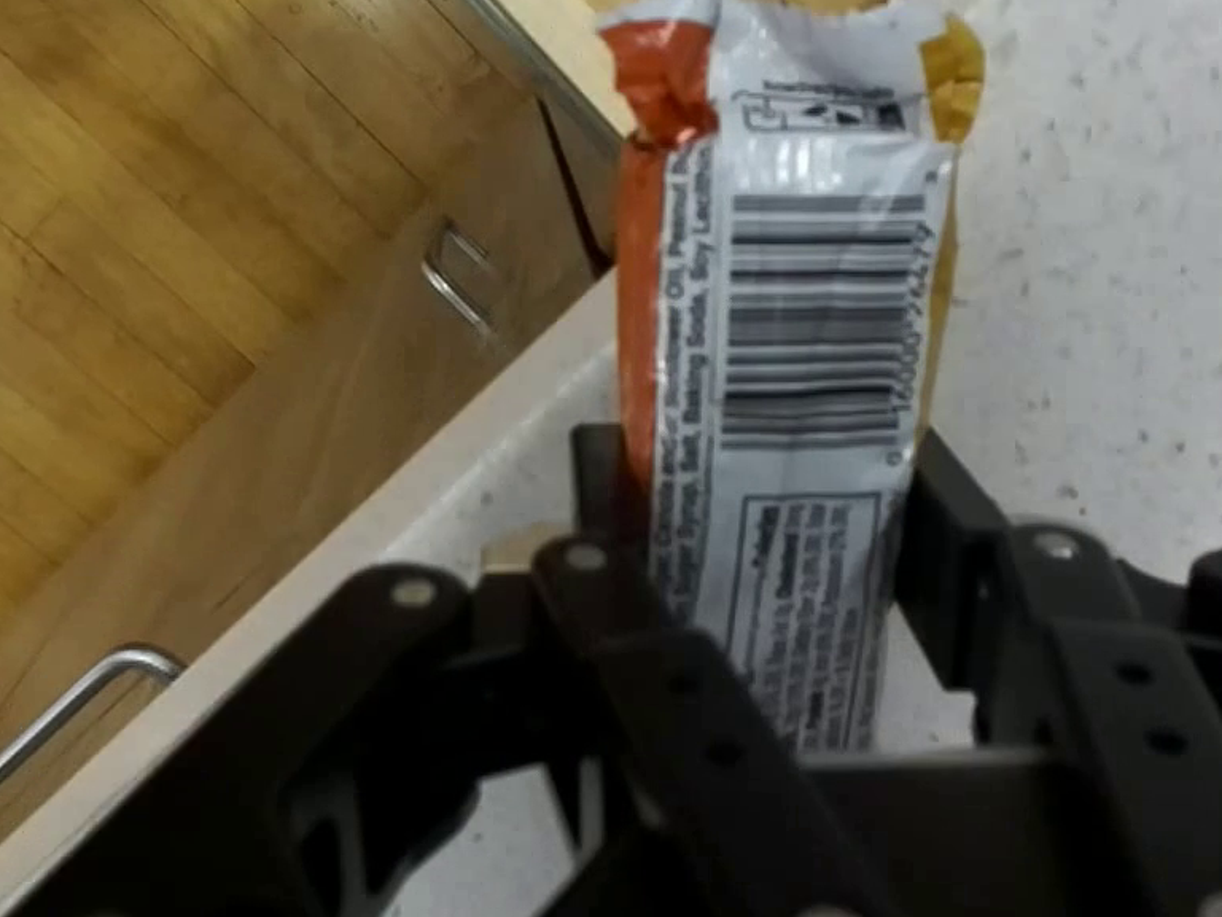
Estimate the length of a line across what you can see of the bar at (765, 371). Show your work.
Actual span ≈ 3.8 cm
Edges: (617, 365), (924, 379)
Span in the image = √((924 − 617)² + (379 − 365)²) = 307 px
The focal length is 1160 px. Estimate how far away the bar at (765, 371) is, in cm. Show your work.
Depth = focal length × actual span / span in the image = 1160 × 3.8 / 307 = 14.4 cm
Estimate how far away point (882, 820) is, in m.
0.089
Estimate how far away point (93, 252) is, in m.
1.043
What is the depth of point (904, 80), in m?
0.136
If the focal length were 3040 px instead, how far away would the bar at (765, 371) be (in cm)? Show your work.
Depth = focal length × actual span / span in the image = 3040 × 3.8 / 307 = 37.6 cm
